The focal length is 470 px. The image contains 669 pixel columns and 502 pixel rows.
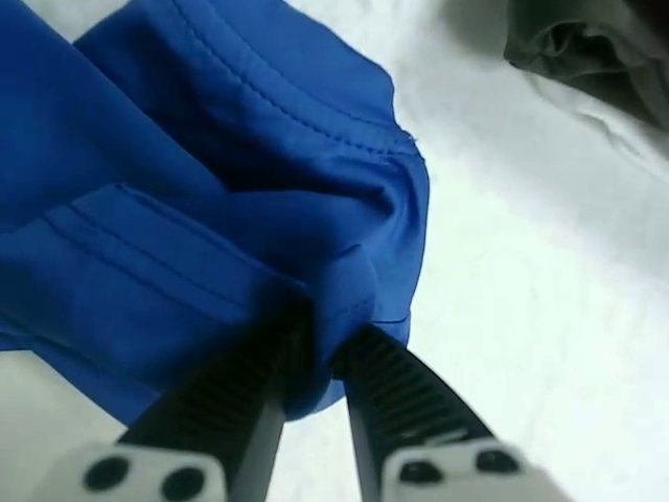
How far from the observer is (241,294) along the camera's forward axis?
135 mm

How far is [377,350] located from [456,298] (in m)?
0.067

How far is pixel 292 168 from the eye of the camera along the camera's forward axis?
0.142 metres

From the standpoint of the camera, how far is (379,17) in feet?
0.556

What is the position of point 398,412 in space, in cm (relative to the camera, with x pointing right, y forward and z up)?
(1.4, 9.3, -3.3)

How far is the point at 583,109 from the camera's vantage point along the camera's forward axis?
0.549 feet

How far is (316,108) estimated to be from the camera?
13.9 cm

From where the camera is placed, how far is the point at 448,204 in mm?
172

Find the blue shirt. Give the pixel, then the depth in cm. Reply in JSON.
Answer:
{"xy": [209, 209], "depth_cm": 13.8}

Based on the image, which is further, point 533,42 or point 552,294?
point 552,294

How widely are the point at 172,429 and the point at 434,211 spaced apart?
0.386 ft

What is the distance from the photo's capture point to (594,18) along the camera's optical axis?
0.402ft

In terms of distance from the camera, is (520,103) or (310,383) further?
(520,103)

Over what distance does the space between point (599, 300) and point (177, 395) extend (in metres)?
0.155

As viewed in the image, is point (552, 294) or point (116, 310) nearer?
point (116, 310)

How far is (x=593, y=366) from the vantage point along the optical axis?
0.178 metres

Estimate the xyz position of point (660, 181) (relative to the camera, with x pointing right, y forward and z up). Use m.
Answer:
(0.124, 0.178, 0.024)

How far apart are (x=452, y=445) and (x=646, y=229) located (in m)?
0.142
